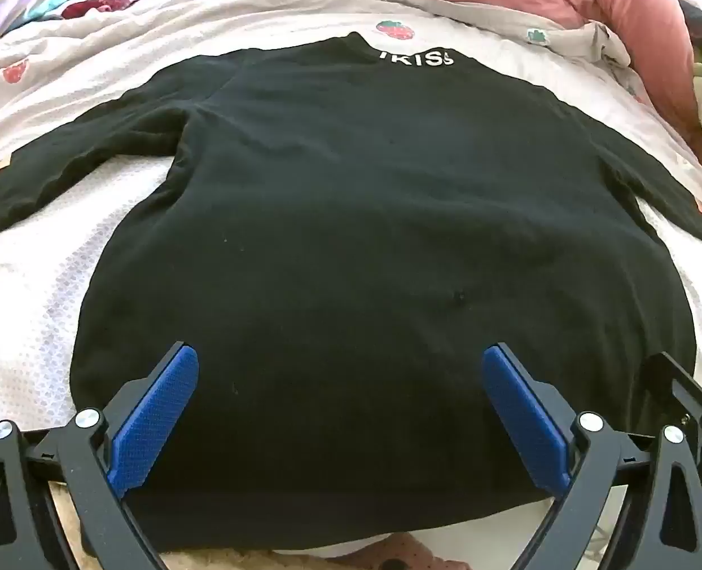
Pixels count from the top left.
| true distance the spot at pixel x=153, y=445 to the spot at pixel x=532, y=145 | 13.3 inches |
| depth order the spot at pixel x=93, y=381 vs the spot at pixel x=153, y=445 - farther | the spot at pixel x=93, y=381 |
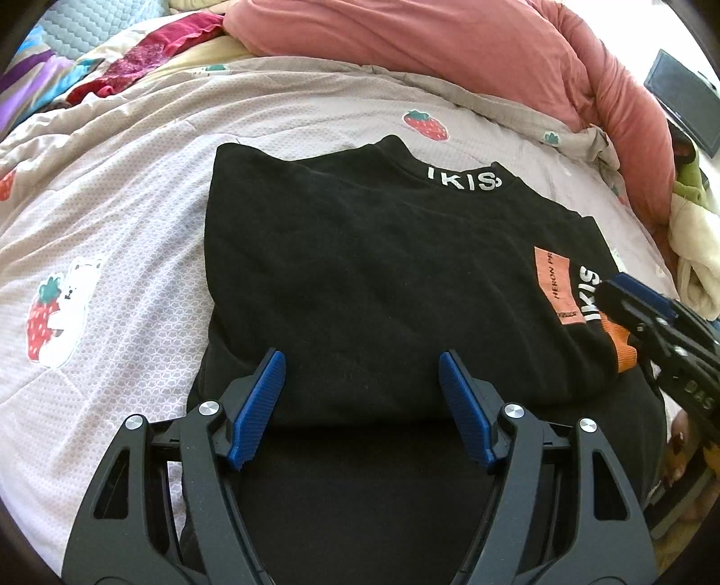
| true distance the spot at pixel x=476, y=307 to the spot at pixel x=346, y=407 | 3.5 inches |
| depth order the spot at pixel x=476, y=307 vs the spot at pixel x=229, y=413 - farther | the spot at pixel x=476, y=307 |
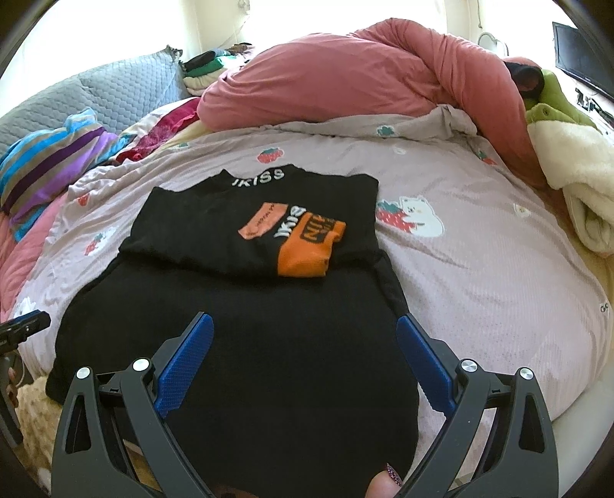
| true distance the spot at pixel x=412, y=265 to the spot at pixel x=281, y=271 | 5.4 inches |
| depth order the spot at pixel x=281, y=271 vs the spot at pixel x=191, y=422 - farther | the spot at pixel x=281, y=271 |
